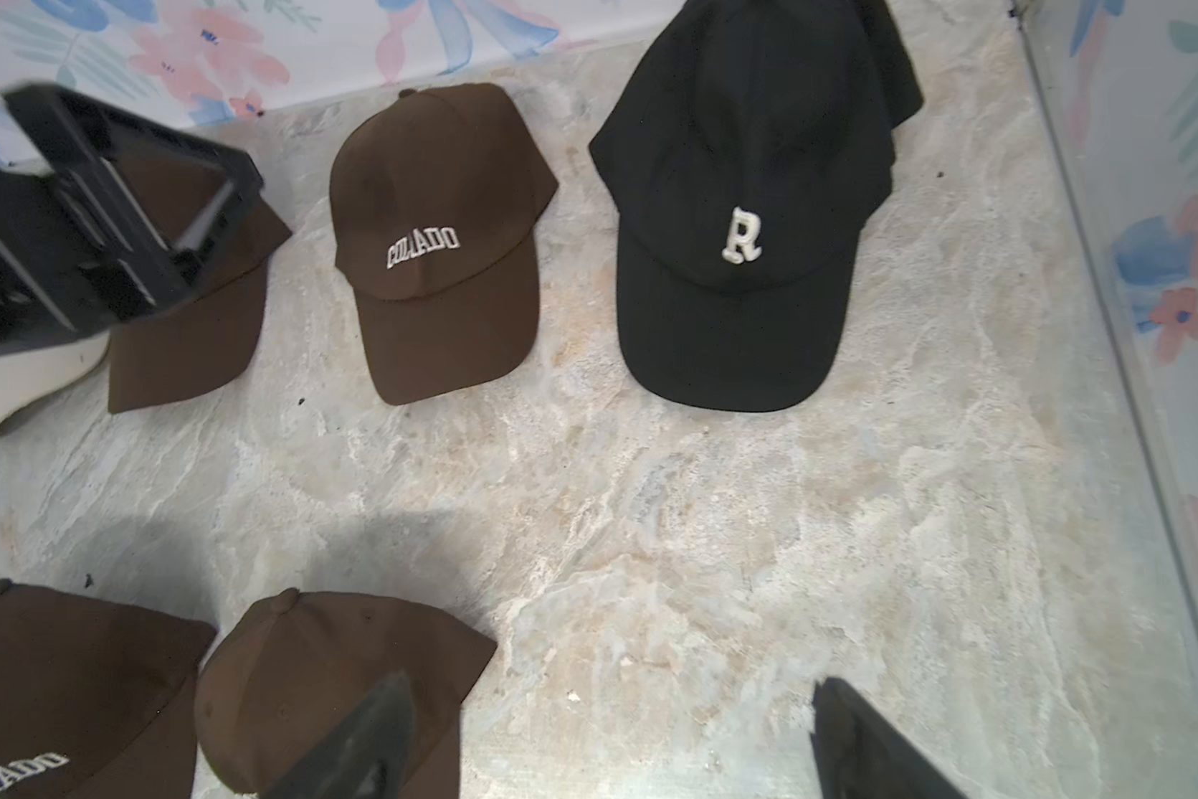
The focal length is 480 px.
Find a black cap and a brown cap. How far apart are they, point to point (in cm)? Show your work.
Black cap: at (743, 145), depth ≈ 28.4 cm
Brown cap: at (442, 181), depth ≈ 38.6 cm
Difference in the image plane ≈ 21.7 cm
Depth difference = 38.6 - 28.4 = 10.2 cm
Distance = √(difference in the image plane² + depth difference²) = √(21.7² + 10.2²) = 24.0 cm
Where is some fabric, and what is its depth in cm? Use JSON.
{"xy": [312, 647], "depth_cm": 27.3}
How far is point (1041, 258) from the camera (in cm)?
35.2
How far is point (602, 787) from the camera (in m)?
0.319
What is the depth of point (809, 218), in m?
0.321
